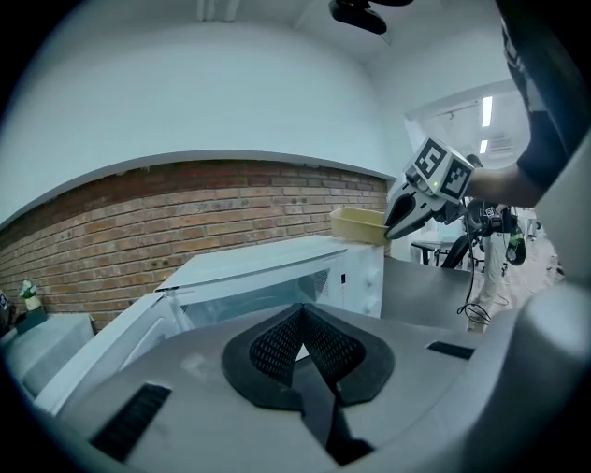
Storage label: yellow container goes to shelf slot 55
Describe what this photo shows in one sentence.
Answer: A fisheye view over a black gripper on a grey surface shows a white appliance, a yellow container on top of it, a brick wall behind, and a person's arm by a second gripper with printed markers.
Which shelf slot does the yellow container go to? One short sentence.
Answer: It goes to shelf slot 55.
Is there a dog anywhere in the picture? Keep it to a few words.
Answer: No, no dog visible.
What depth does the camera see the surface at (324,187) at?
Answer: 91cm
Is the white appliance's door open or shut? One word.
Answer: Open
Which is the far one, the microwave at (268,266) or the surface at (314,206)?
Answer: the surface at (314,206)
